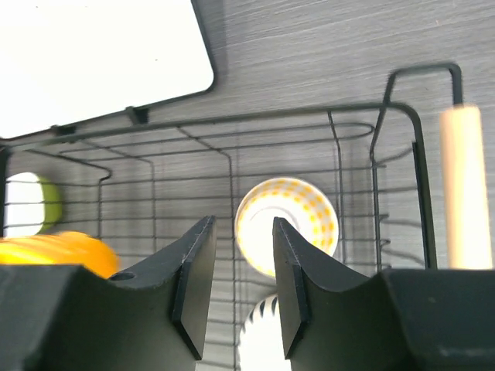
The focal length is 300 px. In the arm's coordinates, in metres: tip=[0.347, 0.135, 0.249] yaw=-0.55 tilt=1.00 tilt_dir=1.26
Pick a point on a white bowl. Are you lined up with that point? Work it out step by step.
White bowl: pixel (291, 199)
Spot straight below the gripper: (304, 215)
Gap right in the image ~ -0.014 m
Gap up in the image ~ 0.017 m
Image right, in the arm's axes = (cos(yaw), sin(yaw)) = (cos(-0.55), sin(-0.55)) = (0.853, -0.523)
Image up, in the arm's axes = (-sin(yaw), cos(yaw)) = (0.523, 0.853)
Move = gap right * image right + gap up * image up = -0.014 * (0.853, -0.523) + 0.017 * (0.523, 0.853) = (-0.003, 0.022) m
Goal = tip + move = (0.347, 0.135) + (-0.003, 0.022) = (0.344, 0.157) m
Length of the move = sqrt((-0.003)**2 + 0.022**2) = 0.022 m
Lined up (within 0.02 m)? 0.022 >= 0.02, so no
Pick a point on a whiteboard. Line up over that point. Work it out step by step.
Whiteboard: pixel (81, 59)
Spot straight below the gripper: (304, 215)
Gap right in the image ~ -0.289 m
Gap up in the image ~ 0.204 m
Image right, in the arm's axes = (cos(yaw), sin(yaw)) = (cos(-0.55), sin(-0.55)) = (0.853, -0.523)
Image up, in the arm's axes = (-sin(yaw), cos(yaw)) = (0.523, 0.853)
Move = gap right * image right + gap up * image up = -0.289 * (0.853, -0.523) + 0.204 * (0.523, 0.853) = (-0.140, 0.325) m
Goal = tip + move = (0.347, 0.135) + (-0.140, 0.325) = (0.207, 0.460) m
Length of the move = sqrt((-0.140)**2 + 0.325**2) = 0.354 m
Lined up before the move (within 0.02 m)? 0.354 >= 0.02, so no
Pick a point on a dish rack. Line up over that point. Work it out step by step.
Dish rack: pixel (138, 179)
Spot straight below the gripper: (304, 215)
Gap right in the image ~ -0.258 m
Gap up in the image ~ 0.049 m
Image right, in the arm's axes = (cos(yaw), sin(yaw)) = (cos(-0.55), sin(-0.55)) = (0.853, -0.523)
Image up, in the arm's axes = (-sin(yaw), cos(yaw)) = (0.523, 0.853)
Move = gap right * image right + gap up * image up = -0.258 * (0.853, -0.523) + 0.049 * (0.523, 0.853) = (-0.194, 0.177) m
Goal = tip + move = (0.347, 0.135) + (-0.194, 0.177) = (0.153, 0.312) m
Length of the move = sqrt((-0.194)**2 + 0.177**2) = 0.263 m
Lined up before the move (within 0.02 m)? 0.263 >= 0.02, so no
